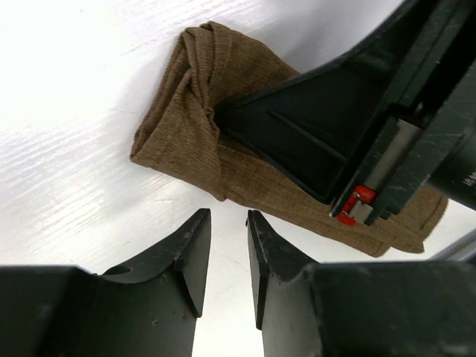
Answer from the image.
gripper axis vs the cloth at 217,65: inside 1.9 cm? Nope.
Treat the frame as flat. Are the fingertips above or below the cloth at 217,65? In the frame, the fingertips are below the cloth at 217,65.
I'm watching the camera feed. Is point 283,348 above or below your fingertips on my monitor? Point 283,348 appears below the fingertips in the photo.
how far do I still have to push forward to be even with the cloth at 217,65 0.06 m in the pointing direction.
